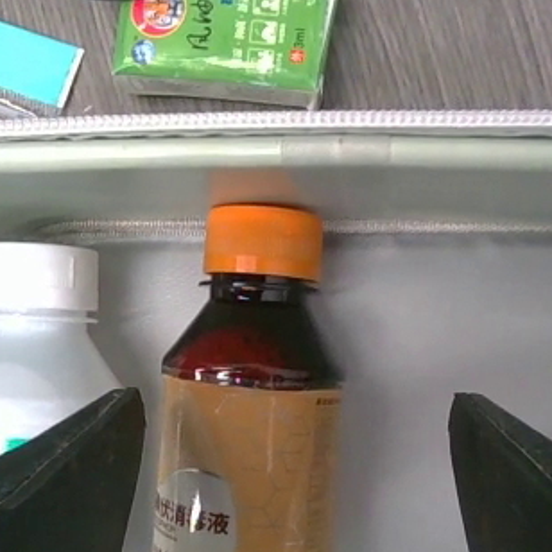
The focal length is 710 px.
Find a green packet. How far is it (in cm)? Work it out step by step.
Position in the image: (228, 29)
Opposite edges: (120, 20), (328, 38)
Size in pixels = √((328 - 120)² + (38 - 20)²) = 209 px
True size ≈ 5.5 cm
Distance = focal length × true size / size in pixels = 710 × 5.5 / 209 = 18.7 cm
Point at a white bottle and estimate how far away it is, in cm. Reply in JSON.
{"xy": [33, 370], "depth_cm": 16.2}
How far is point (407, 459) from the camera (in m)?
0.189
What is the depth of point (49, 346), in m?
0.165
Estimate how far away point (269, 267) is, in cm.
16.0
